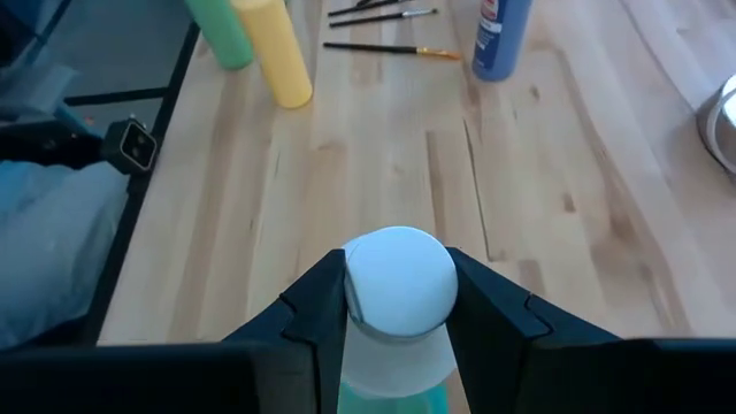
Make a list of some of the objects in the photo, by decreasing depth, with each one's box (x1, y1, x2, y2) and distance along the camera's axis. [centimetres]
clear plastic bag: [0, 162, 128, 348], 57.5 cm
green bottle: [185, 0, 253, 70], 44.9 cm
blue bottle: [473, 0, 532, 80], 37.2 cm
yellow bottle: [231, 0, 313, 108], 35.7 cm

